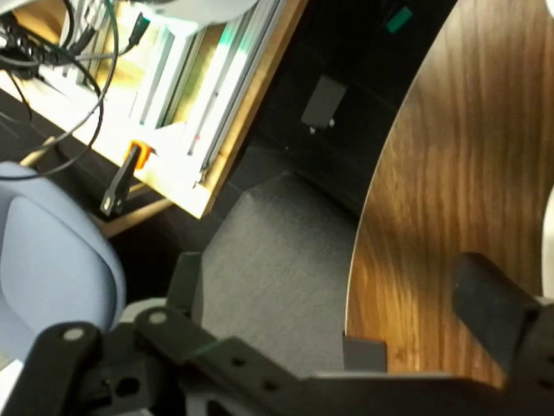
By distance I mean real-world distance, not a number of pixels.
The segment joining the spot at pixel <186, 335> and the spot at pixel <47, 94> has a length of 55.6 centimetres.
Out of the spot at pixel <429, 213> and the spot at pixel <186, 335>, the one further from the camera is the spot at pixel <429, 213>.
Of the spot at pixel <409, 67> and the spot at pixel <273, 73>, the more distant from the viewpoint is the spot at pixel <409, 67>.
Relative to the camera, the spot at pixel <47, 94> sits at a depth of 56.5 centimetres.
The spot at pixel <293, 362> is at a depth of 104.5 centimetres.
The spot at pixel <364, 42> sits 104.7 centimetres from the camera.
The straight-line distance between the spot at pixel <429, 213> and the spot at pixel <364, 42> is 87.1 centimetres.
